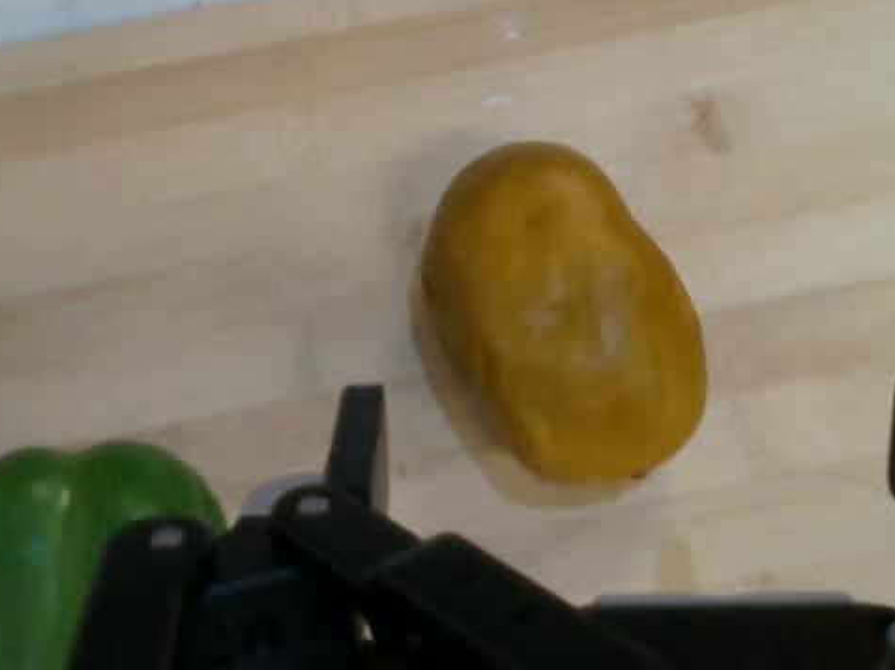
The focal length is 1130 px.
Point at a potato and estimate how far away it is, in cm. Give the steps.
Location: (557, 304)
Edge pixels: (458, 172), (667, 458)
Span in pixels = sqrt((667 - 458)^2 + (458 - 172)^2) = 354 px
Physical span ≈ 9.2 cm
Distance from the camera = focal length * physical span / span in pixels = 1130 * 9.2 / 354 = 29.4 cm
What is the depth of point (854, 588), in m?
0.305
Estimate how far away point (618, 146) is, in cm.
35.8
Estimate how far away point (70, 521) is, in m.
0.258
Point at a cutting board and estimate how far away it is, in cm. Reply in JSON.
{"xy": [145, 229], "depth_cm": 35.4}
